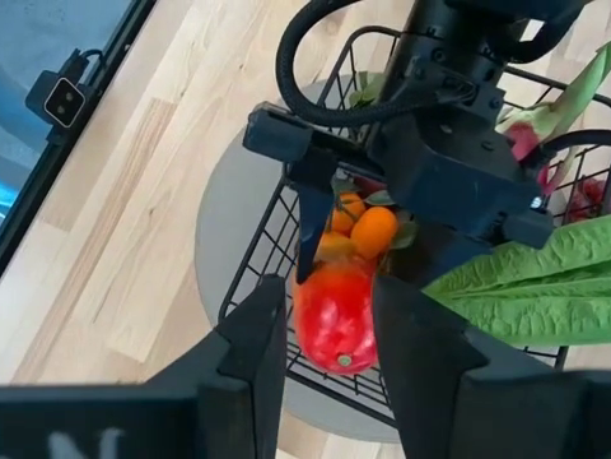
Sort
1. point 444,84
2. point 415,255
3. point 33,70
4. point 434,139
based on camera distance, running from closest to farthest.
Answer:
point 434,139 < point 444,84 < point 415,255 < point 33,70

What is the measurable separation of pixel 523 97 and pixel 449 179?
0.357m

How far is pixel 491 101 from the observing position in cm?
21.5

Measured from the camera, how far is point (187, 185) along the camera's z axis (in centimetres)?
44.5

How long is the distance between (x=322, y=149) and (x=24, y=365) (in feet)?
1.266

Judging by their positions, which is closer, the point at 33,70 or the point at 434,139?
the point at 434,139

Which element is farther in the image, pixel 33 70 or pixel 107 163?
pixel 33 70

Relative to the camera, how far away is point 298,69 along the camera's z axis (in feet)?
1.574

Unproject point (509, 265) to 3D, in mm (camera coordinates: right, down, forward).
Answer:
(132, 23, 270)

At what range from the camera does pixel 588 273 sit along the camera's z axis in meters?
0.248

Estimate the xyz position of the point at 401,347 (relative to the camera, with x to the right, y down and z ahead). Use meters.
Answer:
(0.019, 0.024, 0.084)

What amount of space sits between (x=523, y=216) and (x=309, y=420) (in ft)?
0.877

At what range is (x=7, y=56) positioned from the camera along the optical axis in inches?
57.92

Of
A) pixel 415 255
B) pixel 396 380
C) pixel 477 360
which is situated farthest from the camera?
pixel 415 255

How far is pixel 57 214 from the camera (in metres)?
0.440

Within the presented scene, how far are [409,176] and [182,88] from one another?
1.253 feet

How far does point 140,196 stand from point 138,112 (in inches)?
4.20

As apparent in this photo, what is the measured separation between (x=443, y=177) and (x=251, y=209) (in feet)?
0.924

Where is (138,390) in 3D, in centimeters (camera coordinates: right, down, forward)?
(-1.4, 1.4, 3.4)

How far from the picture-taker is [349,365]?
0.240 metres

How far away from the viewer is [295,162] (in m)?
0.211

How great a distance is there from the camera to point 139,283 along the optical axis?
416mm

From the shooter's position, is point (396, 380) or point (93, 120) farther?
point (93, 120)
